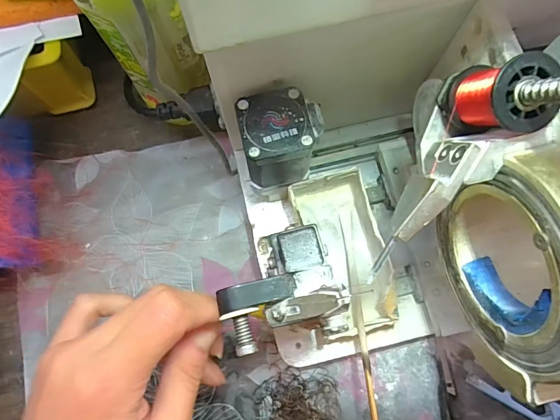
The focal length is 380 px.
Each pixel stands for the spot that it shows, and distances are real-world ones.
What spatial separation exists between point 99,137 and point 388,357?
1.017ft

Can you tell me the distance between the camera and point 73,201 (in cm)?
32.8

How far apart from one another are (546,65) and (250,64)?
0.145 m

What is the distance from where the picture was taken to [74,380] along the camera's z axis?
0.150 meters

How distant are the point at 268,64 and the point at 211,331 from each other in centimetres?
15.4

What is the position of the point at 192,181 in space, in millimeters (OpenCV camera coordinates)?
(-77, -25, 333)

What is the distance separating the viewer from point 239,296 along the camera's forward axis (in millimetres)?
174

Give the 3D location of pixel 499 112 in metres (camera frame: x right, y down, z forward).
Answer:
(0.077, -0.034, 0.134)

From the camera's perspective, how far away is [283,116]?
0.733 feet

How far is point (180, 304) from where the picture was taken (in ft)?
0.515

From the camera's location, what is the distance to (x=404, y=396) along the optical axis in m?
0.286

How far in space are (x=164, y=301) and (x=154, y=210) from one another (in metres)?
0.183

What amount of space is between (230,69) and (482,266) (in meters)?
0.170

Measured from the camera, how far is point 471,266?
19.0 centimetres

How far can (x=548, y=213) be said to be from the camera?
0.128m

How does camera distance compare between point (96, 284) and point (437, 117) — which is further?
point (96, 284)

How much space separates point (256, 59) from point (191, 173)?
141mm

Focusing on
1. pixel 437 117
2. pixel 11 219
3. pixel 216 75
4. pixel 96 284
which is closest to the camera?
pixel 437 117

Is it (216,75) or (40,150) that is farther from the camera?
(40,150)

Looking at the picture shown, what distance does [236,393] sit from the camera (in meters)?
0.287

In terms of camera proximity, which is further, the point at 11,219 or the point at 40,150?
the point at 40,150

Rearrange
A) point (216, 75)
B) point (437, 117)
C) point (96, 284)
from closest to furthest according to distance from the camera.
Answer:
point (437, 117)
point (216, 75)
point (96, 284)

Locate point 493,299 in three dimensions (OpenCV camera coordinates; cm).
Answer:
(9.8, 4.1, 17.5)
